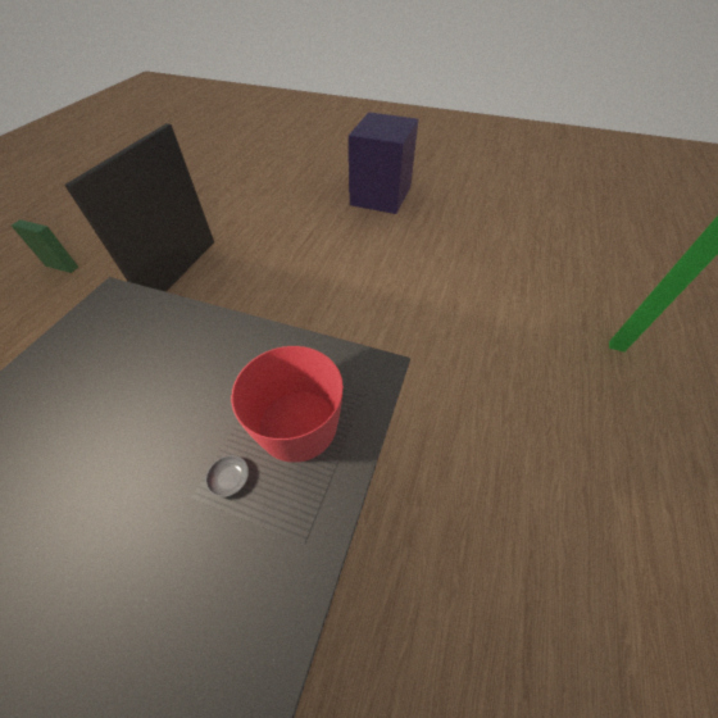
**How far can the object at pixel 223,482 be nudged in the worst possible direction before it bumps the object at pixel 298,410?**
~5cm

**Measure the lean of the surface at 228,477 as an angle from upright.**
~90°

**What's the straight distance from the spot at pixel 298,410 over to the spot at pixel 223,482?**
~26cm

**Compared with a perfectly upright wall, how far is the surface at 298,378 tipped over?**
~8°

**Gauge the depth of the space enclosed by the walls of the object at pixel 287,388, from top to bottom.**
~18cm

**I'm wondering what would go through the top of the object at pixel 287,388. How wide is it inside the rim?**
~25cm

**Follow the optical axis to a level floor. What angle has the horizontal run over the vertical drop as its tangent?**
~37°

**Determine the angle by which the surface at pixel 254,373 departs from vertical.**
~5°

